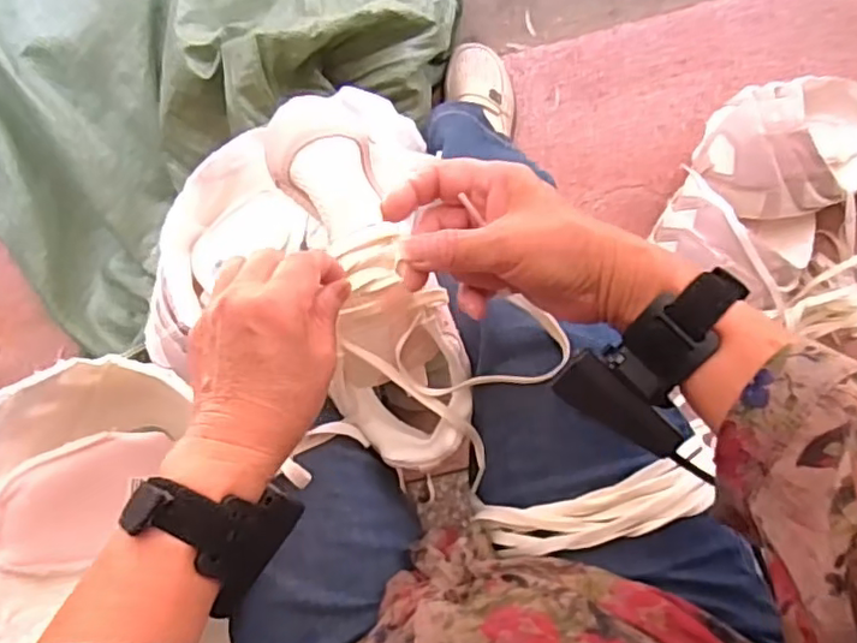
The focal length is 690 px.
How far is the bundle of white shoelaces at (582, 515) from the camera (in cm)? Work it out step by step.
Edge pixels: (489, 539), (711, 485)
Physical span: about 14.3 cm
Span in the image = sqrt((711 - 489)^2 + (539 - 485)^2) = 228 px
Depth = focal length * physical span / span in the image = 690 * 14.3 / 228 = 43.3 cm
